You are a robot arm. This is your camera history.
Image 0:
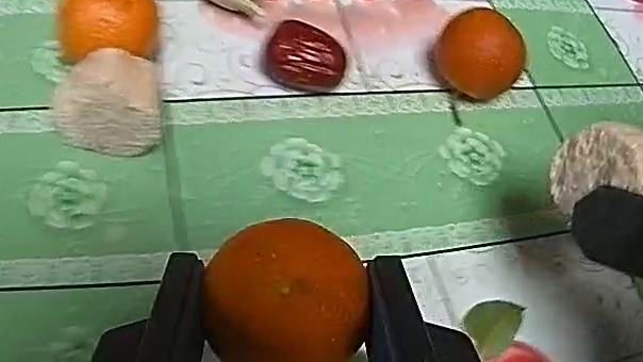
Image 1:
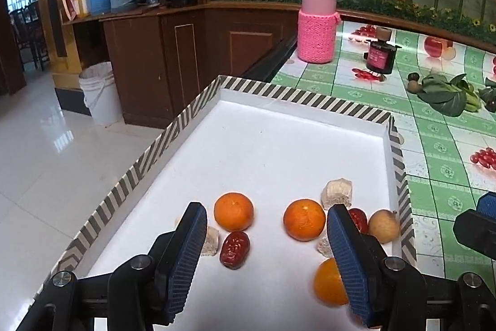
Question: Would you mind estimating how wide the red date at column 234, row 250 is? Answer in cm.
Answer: About 1.9 cm.

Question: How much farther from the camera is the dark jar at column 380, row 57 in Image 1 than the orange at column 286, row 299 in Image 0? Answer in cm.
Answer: 39.5 cm.

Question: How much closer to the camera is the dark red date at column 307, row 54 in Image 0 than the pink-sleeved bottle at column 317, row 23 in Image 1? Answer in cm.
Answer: 28.1 cm.

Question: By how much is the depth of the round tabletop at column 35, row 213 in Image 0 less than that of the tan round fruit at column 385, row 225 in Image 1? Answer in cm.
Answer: 2.6 cm.

